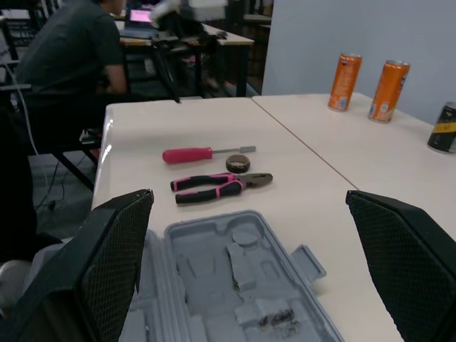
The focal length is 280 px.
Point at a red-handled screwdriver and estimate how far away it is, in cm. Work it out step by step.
Location: (182, 154)
Edge pixels: (162, 157), (255, 150)
Span in the image = √((255 - 162)² + (157 - 150)²) = 93 px
True span ≈ 16.8 cm
Distance = focal length × true span / span in the image = 280 × 16.8 / 93 = 50.6 cm
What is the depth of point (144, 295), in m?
0.257
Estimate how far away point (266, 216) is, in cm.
36.6
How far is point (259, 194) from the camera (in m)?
0.406
